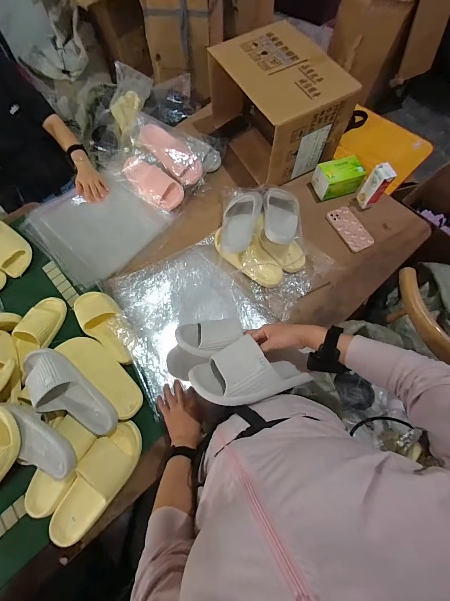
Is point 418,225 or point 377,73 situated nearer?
point 418,225

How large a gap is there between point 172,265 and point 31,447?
53.7 cm

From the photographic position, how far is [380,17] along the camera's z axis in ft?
4.239

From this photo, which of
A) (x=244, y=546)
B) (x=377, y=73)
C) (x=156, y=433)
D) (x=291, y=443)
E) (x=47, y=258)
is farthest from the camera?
(x=377, y=73)

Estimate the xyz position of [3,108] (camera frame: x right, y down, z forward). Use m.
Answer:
(-0.750, -0.650, 0.858)

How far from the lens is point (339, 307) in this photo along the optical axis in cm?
70.1

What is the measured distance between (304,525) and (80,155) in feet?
3.756

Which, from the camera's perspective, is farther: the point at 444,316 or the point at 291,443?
the point at 444,316

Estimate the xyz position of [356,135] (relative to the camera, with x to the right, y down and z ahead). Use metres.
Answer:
(0.514, -0.645, 0.989)

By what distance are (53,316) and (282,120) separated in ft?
2.637

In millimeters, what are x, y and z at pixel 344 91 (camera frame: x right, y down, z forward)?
(308, -538, 654)

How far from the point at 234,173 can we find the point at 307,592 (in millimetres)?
988

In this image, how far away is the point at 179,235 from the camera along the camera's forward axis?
81.1 cm

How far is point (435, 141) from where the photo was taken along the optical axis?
1644mm

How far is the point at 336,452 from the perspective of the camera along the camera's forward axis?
245 millimetres

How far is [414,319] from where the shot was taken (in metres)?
0.647

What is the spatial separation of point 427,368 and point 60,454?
0.654m

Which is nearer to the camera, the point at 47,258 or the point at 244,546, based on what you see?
the point at 244,546

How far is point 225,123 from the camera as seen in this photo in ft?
3.006

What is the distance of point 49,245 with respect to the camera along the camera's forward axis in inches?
30.99

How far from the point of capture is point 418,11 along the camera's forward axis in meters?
1.212

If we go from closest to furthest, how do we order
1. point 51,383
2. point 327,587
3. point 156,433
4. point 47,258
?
point 327,587 < point 51,383 < point 156,433 < point 47,258

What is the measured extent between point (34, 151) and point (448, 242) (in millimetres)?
1543
